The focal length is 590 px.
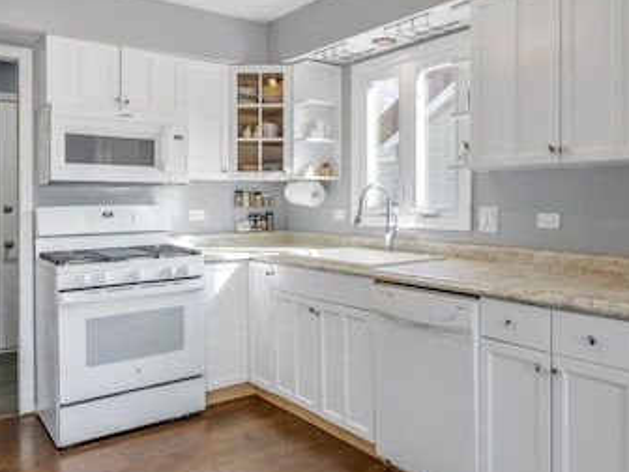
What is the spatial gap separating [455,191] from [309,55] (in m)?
1.47

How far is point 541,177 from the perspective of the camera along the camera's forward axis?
8.87 ft

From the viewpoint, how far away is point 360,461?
2831 mm

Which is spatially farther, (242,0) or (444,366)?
(242,0)

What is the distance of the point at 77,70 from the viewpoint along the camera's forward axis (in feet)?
11.8

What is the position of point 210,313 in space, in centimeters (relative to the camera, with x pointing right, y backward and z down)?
(-63, -369, 48)

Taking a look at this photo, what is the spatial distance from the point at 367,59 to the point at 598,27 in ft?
6.46

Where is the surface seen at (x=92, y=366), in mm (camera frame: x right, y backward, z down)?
(-1160, -3227, 691)

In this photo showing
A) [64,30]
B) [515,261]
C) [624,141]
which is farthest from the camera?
[64,30]

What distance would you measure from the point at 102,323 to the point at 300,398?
114 cm

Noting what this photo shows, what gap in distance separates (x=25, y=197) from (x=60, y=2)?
3.85 feet

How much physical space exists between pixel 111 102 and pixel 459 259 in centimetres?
231

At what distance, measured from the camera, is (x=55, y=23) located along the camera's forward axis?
3.61m

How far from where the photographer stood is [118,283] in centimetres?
326

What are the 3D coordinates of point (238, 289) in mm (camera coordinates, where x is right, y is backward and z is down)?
(-468, -3782, 340)

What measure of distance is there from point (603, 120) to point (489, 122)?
514mm

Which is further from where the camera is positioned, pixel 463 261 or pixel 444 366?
pixel 463 261

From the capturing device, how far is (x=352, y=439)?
118 inches

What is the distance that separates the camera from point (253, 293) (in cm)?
373

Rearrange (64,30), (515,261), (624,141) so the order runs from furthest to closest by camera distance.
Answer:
(64,30)
(515,261)
(624,141)

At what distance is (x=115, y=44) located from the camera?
3.78m

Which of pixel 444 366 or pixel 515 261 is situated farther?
pixel 515 261

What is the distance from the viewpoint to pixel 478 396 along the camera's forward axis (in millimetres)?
2185
